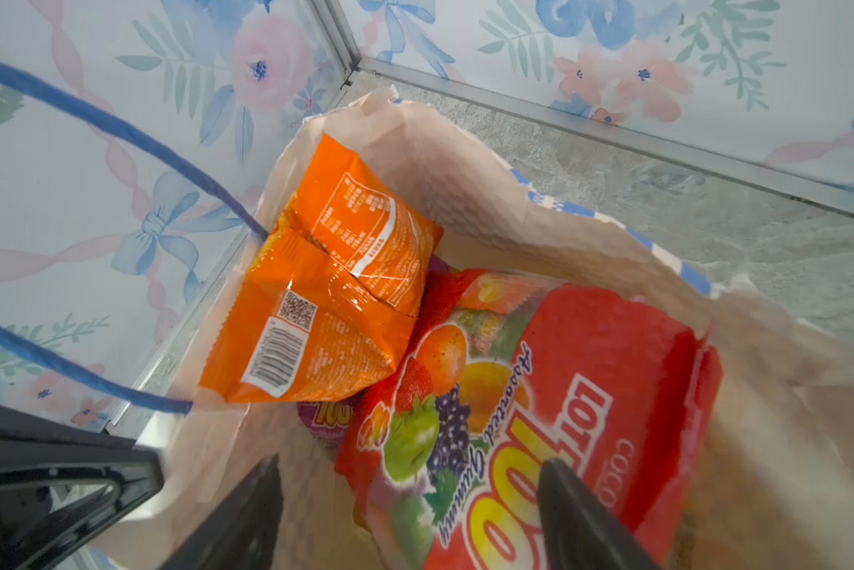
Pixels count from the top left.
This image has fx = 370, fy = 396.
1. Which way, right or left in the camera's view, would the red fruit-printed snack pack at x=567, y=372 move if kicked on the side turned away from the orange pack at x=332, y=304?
left
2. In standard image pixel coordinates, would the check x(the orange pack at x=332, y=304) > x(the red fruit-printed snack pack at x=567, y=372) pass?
no
